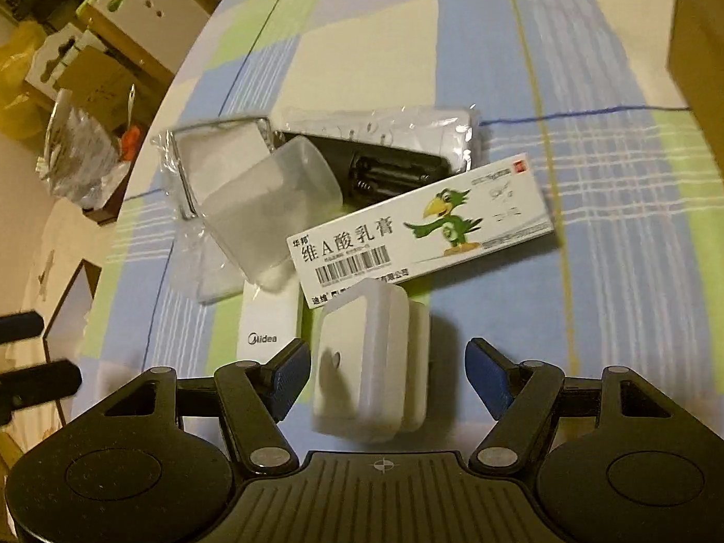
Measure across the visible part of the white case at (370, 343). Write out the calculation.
Actual size ~ 6.2 cm
Opposite edges: (366, 442), (373, 279)
Apparent size = sqrt((373 - 366)**2 + (442 - 279)**2) = 163 px
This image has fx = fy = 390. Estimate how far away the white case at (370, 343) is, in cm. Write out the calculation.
Distance from the camera = focal length * actual size / apparent size = 390 * 6.2 / 163 = 14.8 cm
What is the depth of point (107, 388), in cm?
25.4
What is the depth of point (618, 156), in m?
0.19
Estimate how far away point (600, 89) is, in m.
0.21
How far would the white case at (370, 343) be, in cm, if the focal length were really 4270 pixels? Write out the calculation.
Distance from the camera = focal length * actual size / apparent size = 4270 * 6.2 / 163 = 162.4 cm
